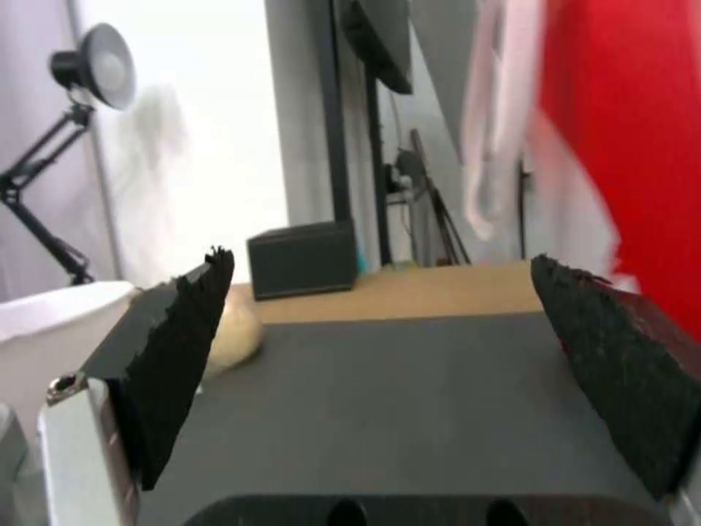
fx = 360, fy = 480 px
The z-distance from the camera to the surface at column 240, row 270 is 90.6 cm.
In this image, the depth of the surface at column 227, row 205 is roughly 88.2 cm.
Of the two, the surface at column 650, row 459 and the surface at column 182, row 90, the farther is the surface at column 182, row 90.
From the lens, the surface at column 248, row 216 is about 87.2 cm away.
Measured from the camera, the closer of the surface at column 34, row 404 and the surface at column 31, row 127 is the surface at column 34, row 404.
